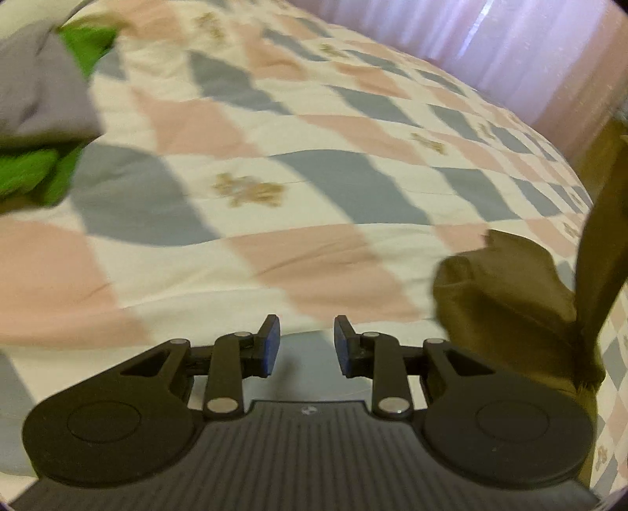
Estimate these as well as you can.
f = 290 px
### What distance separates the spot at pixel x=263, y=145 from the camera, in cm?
34.0 centimetres

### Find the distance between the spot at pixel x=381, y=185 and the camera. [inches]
14.3 inches

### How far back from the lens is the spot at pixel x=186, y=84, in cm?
33.5 centimetres

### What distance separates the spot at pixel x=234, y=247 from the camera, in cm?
25.2 centimetres

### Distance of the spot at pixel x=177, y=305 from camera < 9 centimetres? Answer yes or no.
No

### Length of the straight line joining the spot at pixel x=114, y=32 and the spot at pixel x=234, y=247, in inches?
14.5 inches

